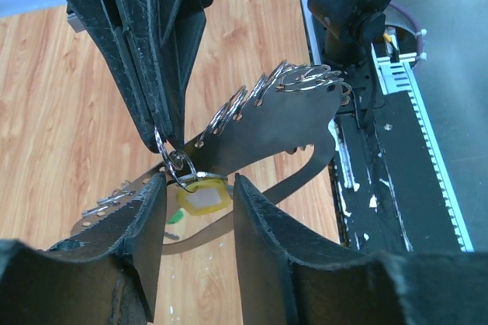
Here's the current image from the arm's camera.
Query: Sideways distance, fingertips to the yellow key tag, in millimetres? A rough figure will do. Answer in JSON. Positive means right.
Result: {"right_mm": 4}
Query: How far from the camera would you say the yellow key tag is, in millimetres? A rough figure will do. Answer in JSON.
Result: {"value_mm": 148}
